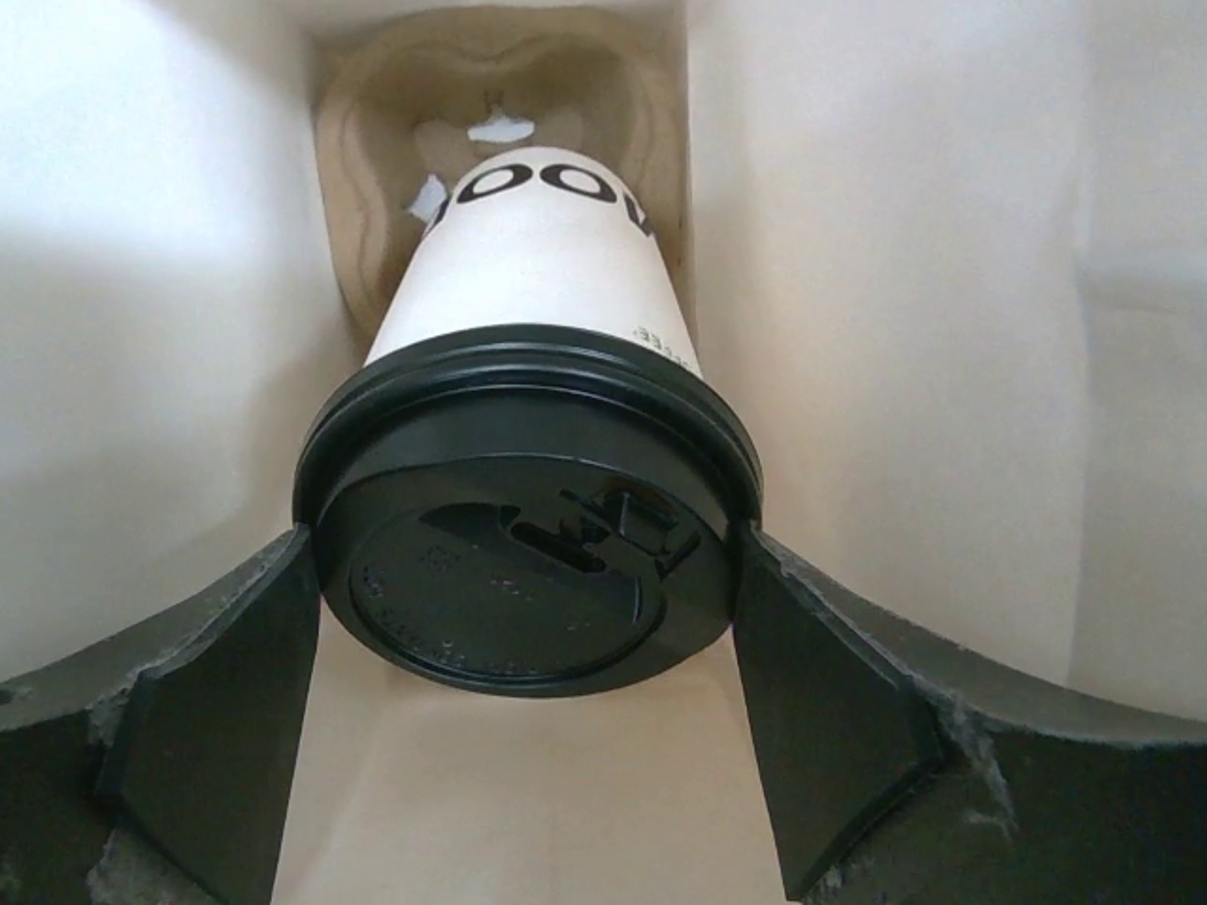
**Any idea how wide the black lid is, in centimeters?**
~8.0 centimeters

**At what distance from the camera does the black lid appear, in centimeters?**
~12.2 centimeters

